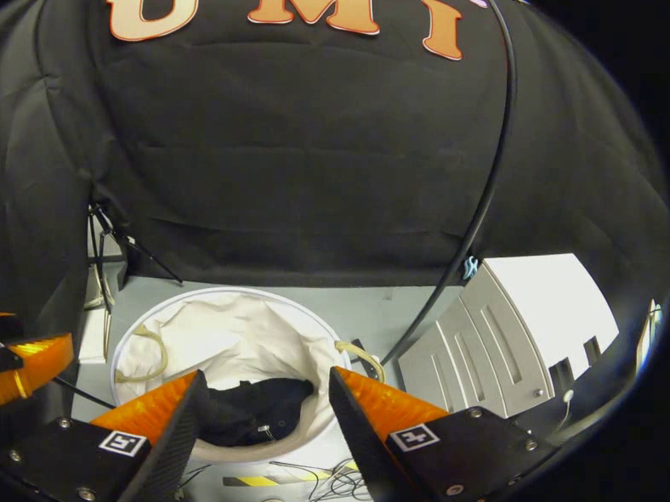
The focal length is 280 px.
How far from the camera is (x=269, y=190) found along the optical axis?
0.847 m

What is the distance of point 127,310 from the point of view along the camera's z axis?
2.929 feet

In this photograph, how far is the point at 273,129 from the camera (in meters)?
0.700

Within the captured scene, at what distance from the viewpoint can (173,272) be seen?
0.966m

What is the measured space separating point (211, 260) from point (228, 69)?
0.806m

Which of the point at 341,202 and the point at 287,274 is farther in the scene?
the point at 287,274

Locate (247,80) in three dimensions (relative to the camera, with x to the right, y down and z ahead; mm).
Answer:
(-198, -530, 579)

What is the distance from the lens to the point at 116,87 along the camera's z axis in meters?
0.466

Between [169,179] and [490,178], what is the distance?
873 mm

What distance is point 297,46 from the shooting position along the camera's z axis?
532 millimetres

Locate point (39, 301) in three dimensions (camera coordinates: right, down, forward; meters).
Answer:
(-1.034, 0.227, 0.524)

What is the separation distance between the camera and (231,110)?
63.6cm

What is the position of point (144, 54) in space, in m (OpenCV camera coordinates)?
(-0.473, -0.650, 0.430)

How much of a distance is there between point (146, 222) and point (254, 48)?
75.8 centimetres

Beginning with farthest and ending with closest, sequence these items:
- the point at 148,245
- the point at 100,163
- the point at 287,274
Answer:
1. the point at 287,274
2. the point at 148,245
3. the point at 100,163

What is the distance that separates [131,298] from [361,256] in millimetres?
1025

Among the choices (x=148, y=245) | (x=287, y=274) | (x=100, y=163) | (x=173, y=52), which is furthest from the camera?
(x=287, y=274)

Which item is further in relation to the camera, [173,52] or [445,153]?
[445,153]

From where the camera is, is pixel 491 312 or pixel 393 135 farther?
pixel 393 135

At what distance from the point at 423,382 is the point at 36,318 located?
4.554ft

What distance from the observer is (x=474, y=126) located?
0.776 metres

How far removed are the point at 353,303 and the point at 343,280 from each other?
5.06 inches

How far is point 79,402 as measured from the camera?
22.15 inches
